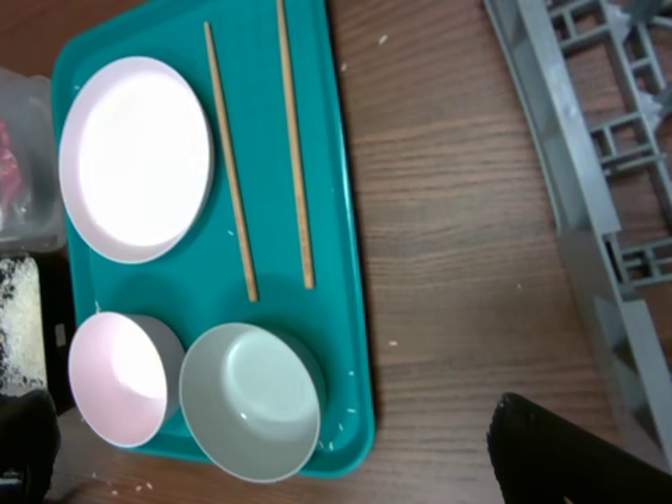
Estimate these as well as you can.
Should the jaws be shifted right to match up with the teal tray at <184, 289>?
nope

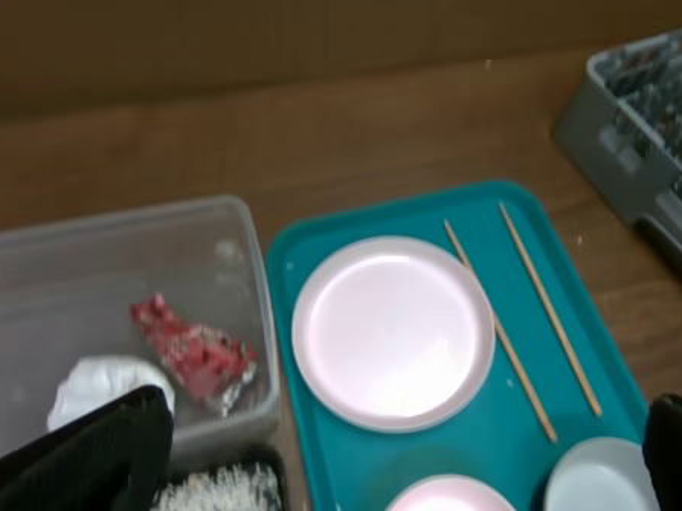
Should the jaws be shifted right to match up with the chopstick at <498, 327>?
yep

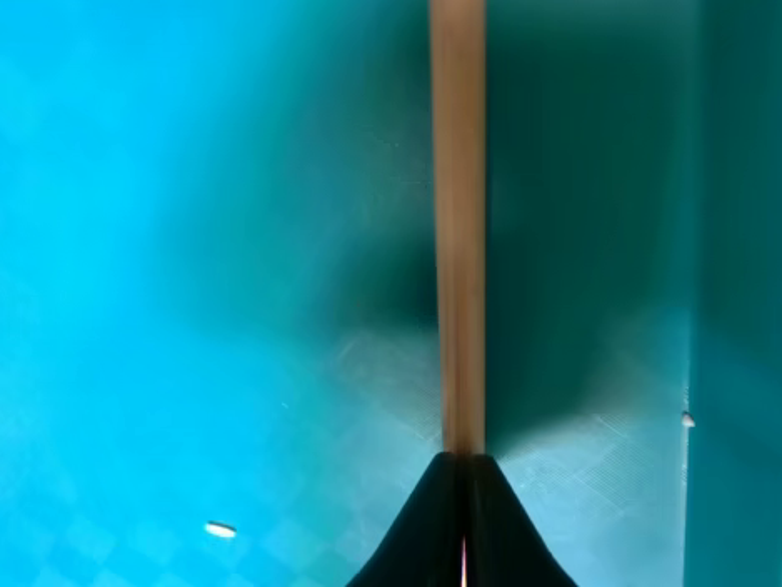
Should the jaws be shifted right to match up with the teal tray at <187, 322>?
nope

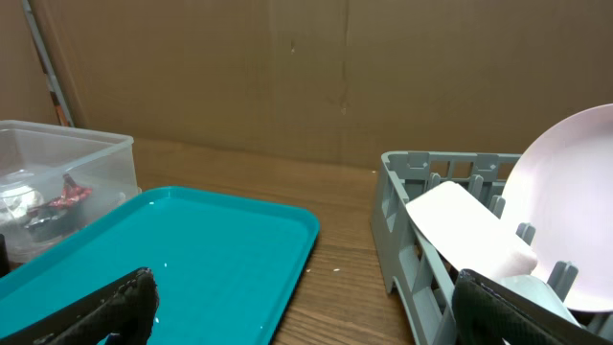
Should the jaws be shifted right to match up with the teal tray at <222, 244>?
nope

